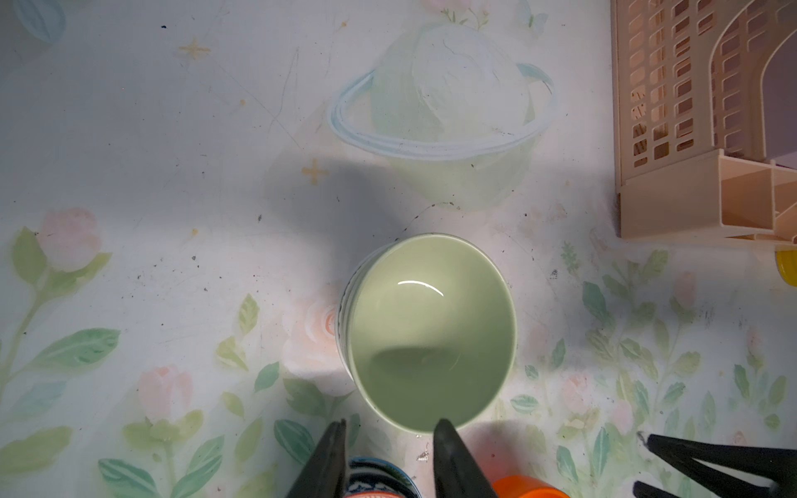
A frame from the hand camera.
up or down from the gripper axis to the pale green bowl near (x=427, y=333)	down
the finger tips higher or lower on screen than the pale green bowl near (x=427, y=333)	lower
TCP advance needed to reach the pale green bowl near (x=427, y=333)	14.9 centimeters
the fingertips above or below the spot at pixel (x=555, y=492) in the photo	above
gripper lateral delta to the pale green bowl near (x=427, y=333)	right: 3.6 centimeters
